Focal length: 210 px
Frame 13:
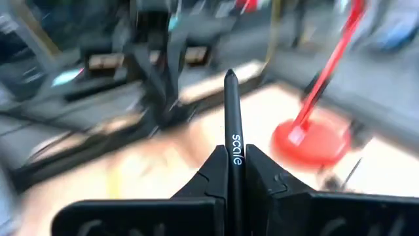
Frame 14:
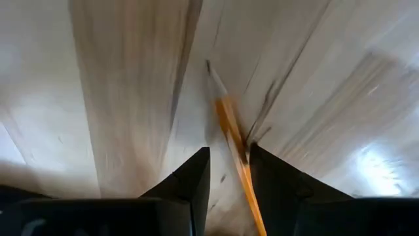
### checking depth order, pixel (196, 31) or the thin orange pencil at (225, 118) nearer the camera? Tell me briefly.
pixel (196, 31)

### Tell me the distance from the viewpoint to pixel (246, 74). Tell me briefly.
Maybe 0.078 m.

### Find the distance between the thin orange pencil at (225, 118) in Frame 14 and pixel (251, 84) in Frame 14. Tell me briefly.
Estimated: 0.020 m.

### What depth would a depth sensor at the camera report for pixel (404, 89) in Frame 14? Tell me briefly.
Looks like 0.075 m.

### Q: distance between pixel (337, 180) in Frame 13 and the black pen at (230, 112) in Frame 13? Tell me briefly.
roughly 0.355 m

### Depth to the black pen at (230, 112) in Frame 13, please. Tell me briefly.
The black pen at (230, 112) in Frame 13 sits about 0.112 m away.

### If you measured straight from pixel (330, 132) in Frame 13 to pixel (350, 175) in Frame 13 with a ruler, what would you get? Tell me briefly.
Around 0.096 m, point to point.

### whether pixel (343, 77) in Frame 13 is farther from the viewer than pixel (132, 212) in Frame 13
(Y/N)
Y

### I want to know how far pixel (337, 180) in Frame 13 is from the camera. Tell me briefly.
Roughly 0.374 m.

